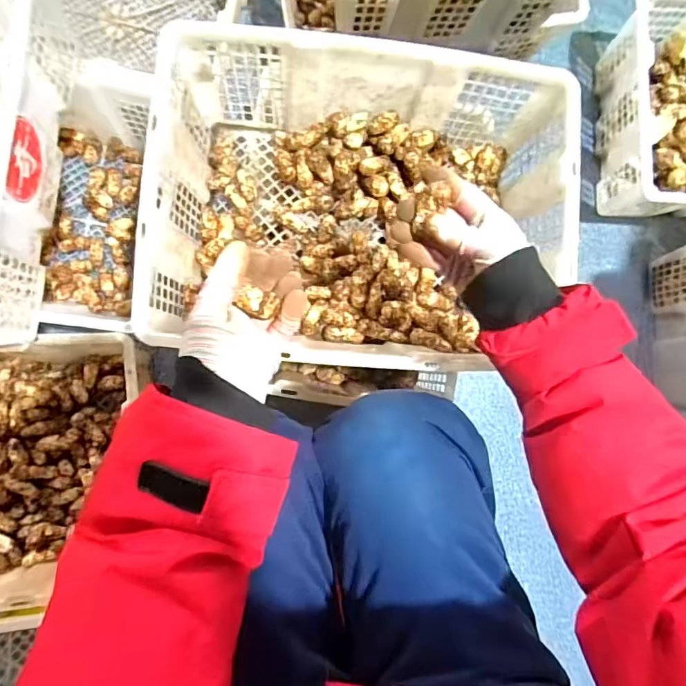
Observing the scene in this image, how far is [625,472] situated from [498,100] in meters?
0.461

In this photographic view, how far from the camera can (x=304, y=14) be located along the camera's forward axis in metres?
0.739

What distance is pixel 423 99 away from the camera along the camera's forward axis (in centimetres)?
59.0

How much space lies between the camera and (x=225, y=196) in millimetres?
638

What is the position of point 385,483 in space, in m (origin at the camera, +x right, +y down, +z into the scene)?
(0.032, 0.107, 0.357)

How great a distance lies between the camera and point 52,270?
0.758 meters

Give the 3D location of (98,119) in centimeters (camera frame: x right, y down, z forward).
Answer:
(-39.8, -36.4, 76.5)

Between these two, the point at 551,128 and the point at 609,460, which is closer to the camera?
the point at 609,460

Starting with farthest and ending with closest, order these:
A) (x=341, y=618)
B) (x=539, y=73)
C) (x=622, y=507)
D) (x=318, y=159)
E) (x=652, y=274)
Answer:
(x=652, y=274) → (x=318, y=159) → (x=539, y=73) → (x=341, y=618) → (x=622, y=507)

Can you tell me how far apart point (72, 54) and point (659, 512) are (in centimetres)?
83.5

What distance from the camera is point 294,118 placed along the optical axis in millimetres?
643

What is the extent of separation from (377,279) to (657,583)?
1.467ft

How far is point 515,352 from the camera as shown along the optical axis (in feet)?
1.218

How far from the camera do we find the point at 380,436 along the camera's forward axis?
364 millimetres

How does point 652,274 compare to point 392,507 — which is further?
point 652,274

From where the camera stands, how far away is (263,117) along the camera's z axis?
0.657 m

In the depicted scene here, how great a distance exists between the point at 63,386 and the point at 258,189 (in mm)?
428

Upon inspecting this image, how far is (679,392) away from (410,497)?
69.5cm

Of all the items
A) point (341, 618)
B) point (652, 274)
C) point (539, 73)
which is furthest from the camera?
point (652, 274)

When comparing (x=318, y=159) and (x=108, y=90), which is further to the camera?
(x=108, y=90)

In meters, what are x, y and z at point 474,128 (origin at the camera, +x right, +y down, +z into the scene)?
(0.181, -0.295, 0.648)

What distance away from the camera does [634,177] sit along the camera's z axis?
0.772 meters

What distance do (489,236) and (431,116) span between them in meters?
0.300
